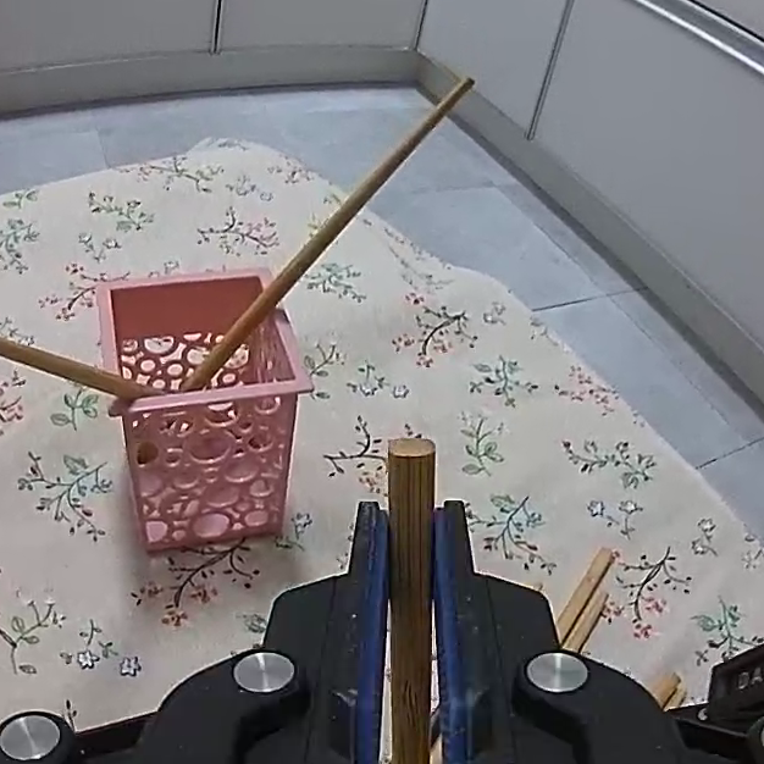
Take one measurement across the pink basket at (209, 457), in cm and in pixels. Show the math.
Actual span ≈ 12.1 cm
Edges: (188, 274), (242, 537)
Apparent span = √((242 − 188)² + (537 − 274)²) = 268 px
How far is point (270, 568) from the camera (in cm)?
32.9
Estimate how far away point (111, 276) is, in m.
0.443
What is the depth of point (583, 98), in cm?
104.6
